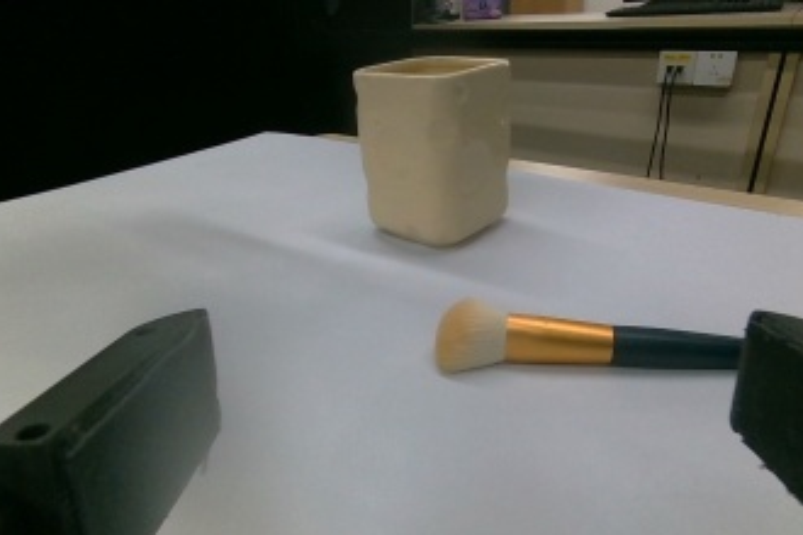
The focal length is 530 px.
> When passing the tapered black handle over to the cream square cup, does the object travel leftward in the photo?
yes
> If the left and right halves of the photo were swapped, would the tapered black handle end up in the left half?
yes
